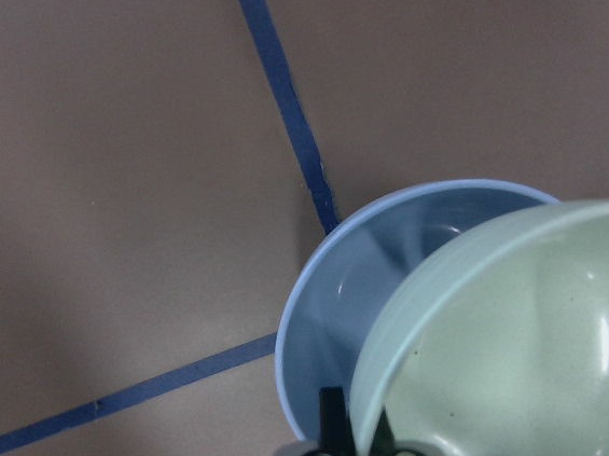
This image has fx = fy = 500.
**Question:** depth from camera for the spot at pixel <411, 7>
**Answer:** Close to 21.1 cm.

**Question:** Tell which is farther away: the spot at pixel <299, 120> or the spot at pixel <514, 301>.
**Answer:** The spot at pixel <299, 120>, by depth.

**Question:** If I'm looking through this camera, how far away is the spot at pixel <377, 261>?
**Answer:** It's about 23.1 cm away.

